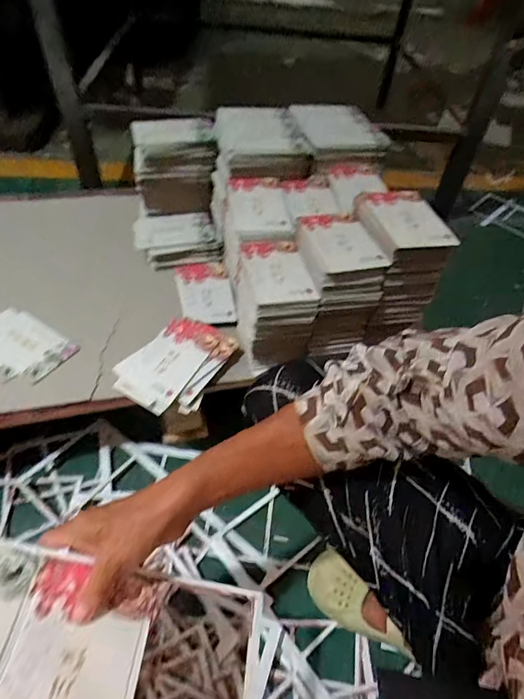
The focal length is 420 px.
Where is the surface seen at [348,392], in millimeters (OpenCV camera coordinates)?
(73, 36, 354)

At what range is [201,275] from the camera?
81.5 centimetres

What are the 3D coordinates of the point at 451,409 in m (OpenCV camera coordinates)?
(0.136, 0.043, 0.301)

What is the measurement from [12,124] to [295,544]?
4.701 ft

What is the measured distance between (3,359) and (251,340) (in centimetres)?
39.3

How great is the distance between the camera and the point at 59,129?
49.98 inches

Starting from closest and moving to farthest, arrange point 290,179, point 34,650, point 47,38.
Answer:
1. point 34,650
2. point 290,179
3. point 47,38

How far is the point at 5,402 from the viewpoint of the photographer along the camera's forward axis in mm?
612

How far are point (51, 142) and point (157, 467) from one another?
45.81 inches

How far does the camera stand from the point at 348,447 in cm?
34.7

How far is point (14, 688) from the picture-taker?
29.3cm

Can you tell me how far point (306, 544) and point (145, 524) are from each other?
399mm

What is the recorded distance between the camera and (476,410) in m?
0.283

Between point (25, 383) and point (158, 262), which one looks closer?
point (25, 383)

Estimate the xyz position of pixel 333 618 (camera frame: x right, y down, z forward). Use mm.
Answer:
(96, 362, 563)

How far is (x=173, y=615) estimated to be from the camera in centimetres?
54.3

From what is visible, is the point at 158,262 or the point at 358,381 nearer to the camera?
the point at 358,381

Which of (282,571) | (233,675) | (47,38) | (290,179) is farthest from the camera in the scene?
(47,38)

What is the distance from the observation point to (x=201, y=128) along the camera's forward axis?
0.765 m

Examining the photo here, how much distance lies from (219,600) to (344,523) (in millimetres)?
274

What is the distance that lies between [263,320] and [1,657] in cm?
41.7

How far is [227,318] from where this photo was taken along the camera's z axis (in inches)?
28.32

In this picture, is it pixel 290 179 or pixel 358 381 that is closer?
pixel 358 381
